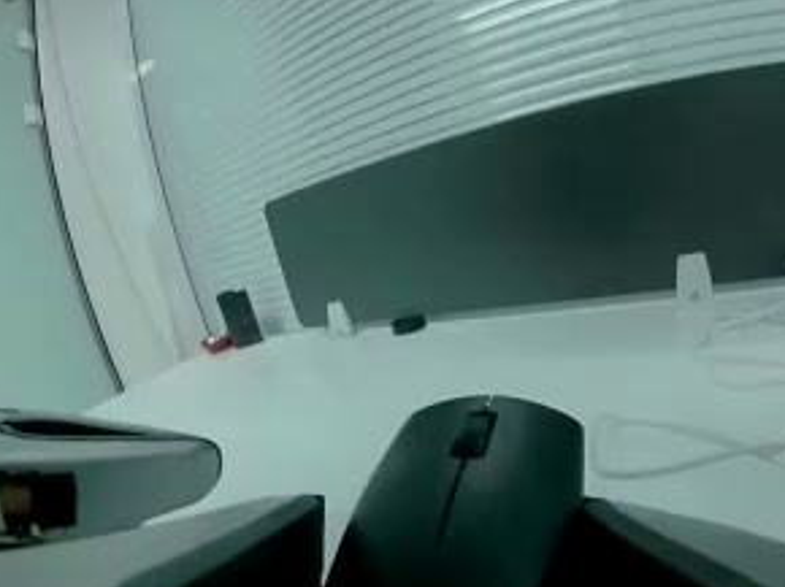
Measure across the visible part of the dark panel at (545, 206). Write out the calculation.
Real size ≈ 22.9 cm
Endpoints: (533, 114), (559, 301)
Apparent size = √((559 - 533)² + (301 - 114)²) = 189 px
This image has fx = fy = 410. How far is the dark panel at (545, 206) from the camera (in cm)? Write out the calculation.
Depth = focal length × real size / apparent size = 410 × 22.9 / 189 = 49.7 cm
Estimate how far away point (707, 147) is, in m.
0.38
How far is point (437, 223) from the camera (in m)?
0.54
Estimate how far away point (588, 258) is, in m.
0.47
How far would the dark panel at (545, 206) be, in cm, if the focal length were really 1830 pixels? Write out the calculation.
Depth = focal length × real size / apparent size = 1830 × 22.9 / 189 = 221.7 cm
